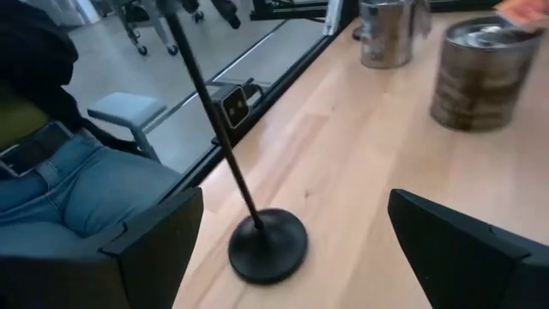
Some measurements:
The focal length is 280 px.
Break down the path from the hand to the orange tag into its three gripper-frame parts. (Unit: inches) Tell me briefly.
Approximately 8.3 inches right, 3.2 inches up and 7.0 inches forward.
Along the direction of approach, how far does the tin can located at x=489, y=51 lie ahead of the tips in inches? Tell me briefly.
6.0 inches.
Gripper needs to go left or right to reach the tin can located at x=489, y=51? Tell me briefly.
Right, no doubt.
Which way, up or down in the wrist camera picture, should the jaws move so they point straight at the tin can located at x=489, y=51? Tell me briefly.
Camera frame says up.
